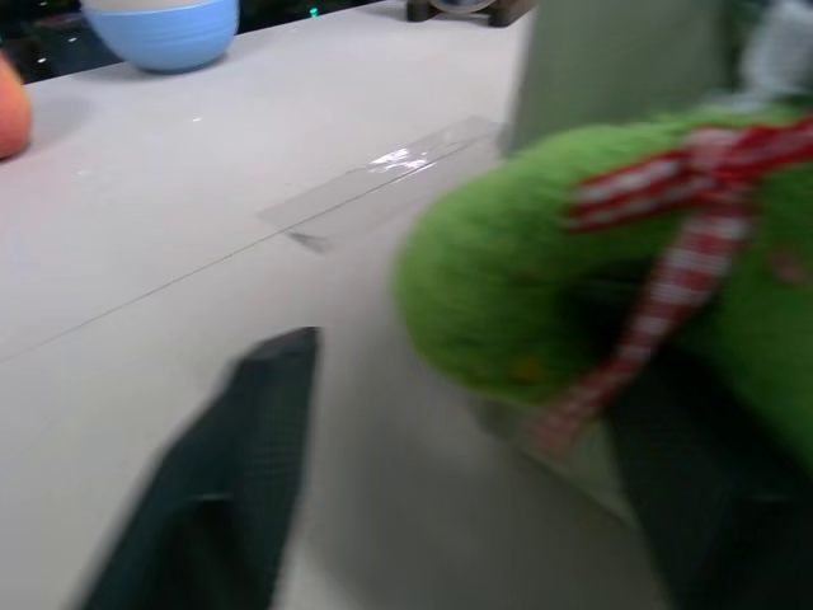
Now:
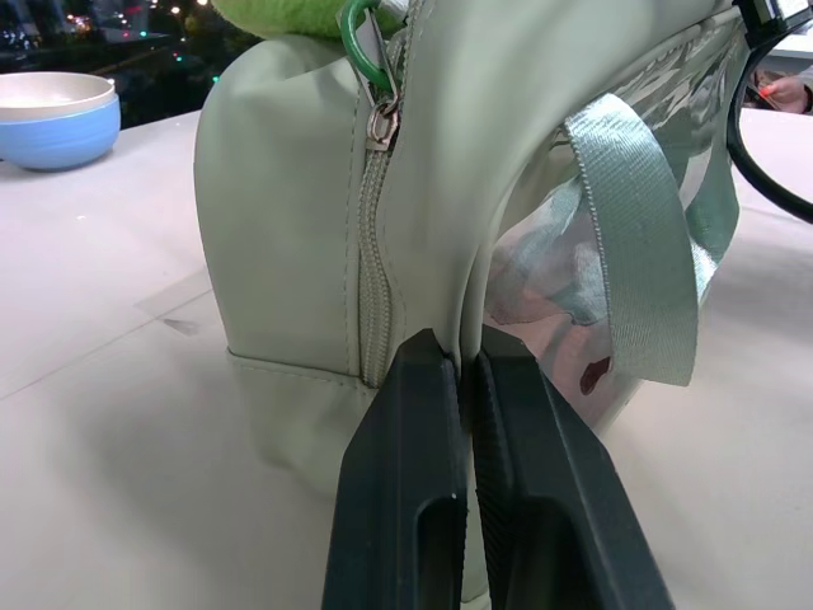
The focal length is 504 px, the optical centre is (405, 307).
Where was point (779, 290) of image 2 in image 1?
out of view
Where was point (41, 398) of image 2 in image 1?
[162, 308]
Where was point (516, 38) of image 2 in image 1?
out of view
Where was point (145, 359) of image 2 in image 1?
[272, 275]
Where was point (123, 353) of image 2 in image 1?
[248, 267]
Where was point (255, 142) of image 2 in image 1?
out of view
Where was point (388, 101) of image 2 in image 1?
out of view
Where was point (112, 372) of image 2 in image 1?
[236, 287]
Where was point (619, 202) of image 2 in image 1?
out of view
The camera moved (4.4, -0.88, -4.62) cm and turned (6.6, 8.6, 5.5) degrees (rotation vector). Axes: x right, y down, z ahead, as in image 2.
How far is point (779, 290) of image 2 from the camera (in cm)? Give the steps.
Same point in image 1: out of view, so can't triangulate
Depth by eye ≈ 28.8 cm
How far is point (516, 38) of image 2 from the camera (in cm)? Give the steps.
Same point in image 1: out of view, so can't triangulate
Depth by eye ≈ 8.6 cm
